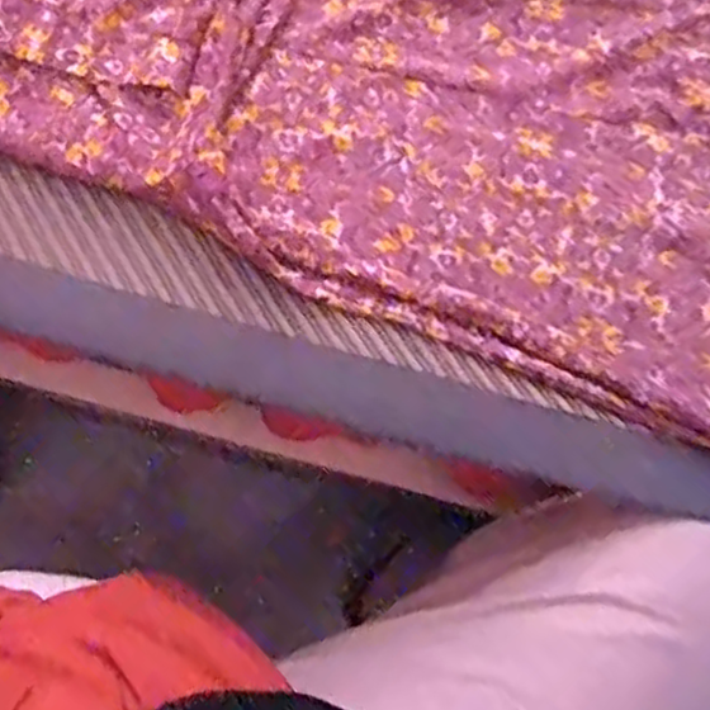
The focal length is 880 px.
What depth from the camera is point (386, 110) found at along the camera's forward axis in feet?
1.67

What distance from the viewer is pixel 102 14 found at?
1.538 feet

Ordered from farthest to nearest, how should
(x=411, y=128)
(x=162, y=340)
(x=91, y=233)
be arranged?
(x=162, y=340), (x=411, y=128), (x=91, y=233)

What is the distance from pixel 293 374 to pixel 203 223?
0.16 m

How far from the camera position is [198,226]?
1.514 ft

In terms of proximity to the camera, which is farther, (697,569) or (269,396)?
(269,396)

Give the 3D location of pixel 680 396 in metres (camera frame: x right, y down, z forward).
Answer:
(0.166, 0.017, 0.515)

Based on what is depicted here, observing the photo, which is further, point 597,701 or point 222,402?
point 222,402

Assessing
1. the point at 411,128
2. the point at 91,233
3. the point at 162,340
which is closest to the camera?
the point at 91,233

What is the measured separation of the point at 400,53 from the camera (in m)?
0.52

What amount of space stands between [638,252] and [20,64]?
36.7 centimetres

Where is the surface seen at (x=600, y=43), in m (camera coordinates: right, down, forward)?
(0.144, -0.189, 0.542)

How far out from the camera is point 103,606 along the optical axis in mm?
448

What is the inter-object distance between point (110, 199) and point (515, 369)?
23.8 cm

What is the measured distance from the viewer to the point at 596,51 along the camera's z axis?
542mm

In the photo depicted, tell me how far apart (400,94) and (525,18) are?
94 mm

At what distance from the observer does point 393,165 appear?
1.663ft

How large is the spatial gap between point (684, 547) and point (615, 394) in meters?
0.08

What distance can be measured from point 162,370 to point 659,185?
0.33m

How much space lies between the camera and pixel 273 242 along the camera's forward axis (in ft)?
1.55

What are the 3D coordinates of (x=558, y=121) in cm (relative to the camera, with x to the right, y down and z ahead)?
(11.7, -14.0, 53.3)

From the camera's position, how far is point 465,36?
0.53 metres
